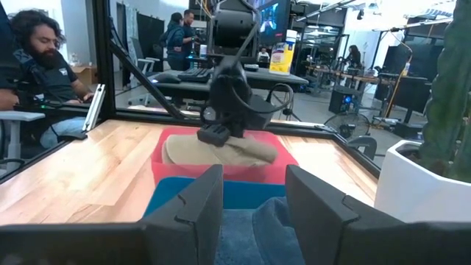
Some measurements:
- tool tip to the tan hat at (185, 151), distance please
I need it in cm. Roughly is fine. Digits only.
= 33
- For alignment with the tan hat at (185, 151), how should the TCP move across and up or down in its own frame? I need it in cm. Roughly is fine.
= left by 10; down by 12
